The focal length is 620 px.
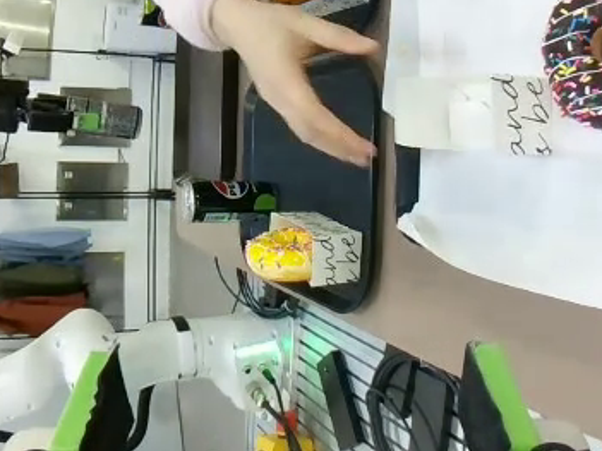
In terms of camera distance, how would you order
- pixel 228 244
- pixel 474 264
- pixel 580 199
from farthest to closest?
pixel 228 244 > pixel 474 264 > pixel 580 199

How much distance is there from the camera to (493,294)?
461 mm

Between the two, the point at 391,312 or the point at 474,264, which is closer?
the point at 474,264

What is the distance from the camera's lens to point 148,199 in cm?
435.8

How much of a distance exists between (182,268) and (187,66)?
3240mm

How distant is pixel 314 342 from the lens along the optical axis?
1.024 m

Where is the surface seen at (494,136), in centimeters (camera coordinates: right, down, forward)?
(12.0, -5.4, 36.9)

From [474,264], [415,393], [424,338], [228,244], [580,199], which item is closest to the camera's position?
[580,199]

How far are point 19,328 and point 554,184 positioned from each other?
432.8cm

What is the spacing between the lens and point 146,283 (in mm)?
4418

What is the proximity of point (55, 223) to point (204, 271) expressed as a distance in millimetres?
1166

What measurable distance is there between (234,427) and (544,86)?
3.478 meters

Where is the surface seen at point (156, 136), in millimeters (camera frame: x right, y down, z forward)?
(-1037, -637, 4358)

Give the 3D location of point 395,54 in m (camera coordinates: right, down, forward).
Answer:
(0.080, -0.142, 0.501)

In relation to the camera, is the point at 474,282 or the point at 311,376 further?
the point at 311,376

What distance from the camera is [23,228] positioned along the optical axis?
4.022 m

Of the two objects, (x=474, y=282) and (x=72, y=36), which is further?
(x=72, y=36)

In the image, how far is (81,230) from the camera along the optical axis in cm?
417.9

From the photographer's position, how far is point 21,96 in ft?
2.685

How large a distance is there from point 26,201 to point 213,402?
186.4 centimetres

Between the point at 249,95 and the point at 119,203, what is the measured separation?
3614mm

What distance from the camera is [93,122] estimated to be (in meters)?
0.868

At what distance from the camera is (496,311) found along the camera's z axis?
457mm
